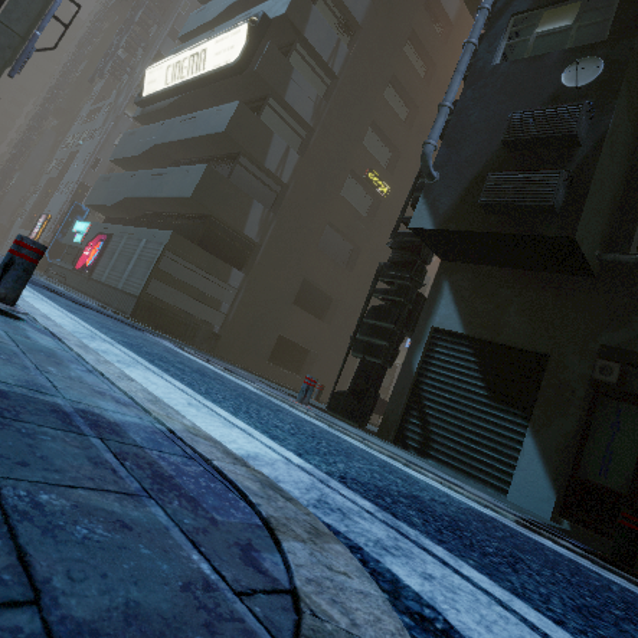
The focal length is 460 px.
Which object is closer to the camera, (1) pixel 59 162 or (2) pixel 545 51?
(2) pixel 545 51

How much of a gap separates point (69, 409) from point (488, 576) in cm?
193

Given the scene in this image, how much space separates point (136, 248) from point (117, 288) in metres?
1.79

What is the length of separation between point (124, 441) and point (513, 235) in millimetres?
7588

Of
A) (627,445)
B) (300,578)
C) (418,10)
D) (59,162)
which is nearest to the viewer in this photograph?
(300,578)

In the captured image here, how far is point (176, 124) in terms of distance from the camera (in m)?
20.8

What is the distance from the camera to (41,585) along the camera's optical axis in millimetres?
741

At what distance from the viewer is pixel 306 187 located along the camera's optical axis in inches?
821

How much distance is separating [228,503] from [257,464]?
2.92 ft

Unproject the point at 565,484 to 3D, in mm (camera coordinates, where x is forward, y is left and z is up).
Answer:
(7782, -3818, -2535)

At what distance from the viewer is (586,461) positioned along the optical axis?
7.79m

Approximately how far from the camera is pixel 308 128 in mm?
20584

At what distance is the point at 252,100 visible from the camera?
19789 millimetres

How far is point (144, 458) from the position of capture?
1589mm

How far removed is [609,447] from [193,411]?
23.5ft

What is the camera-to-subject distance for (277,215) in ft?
65.7

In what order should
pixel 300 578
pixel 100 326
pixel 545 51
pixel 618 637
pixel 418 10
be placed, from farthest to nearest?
pixel 418 10, pixel 545 51, pixel 100 326, pixel 618 637, pixel 300 578

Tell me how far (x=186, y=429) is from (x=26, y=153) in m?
64.1

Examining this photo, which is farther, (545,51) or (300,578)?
(545,51)

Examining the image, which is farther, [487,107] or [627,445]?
[487,107]

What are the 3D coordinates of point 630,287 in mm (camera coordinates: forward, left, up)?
(7897, -5082, 567)

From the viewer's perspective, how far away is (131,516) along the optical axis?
1.12 metres

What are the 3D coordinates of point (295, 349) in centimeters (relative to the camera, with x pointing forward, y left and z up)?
(2332, 123, -141)
